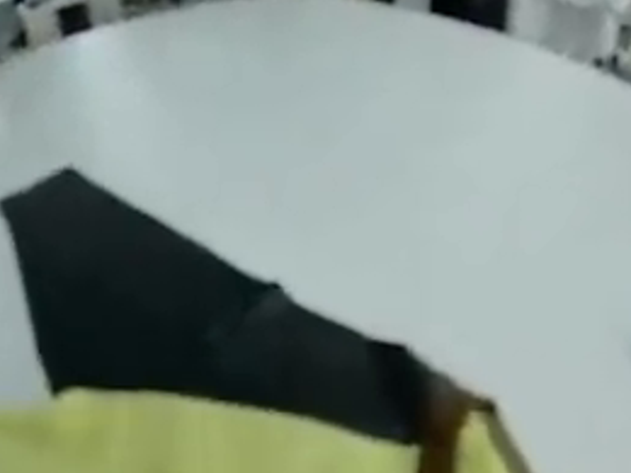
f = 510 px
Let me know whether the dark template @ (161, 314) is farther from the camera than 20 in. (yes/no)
no
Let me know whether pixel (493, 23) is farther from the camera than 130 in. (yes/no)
no
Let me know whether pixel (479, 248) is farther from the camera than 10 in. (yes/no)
yes
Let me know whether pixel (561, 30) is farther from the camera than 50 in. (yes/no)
yes
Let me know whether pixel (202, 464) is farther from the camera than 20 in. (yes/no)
no
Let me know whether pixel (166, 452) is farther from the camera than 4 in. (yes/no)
yes
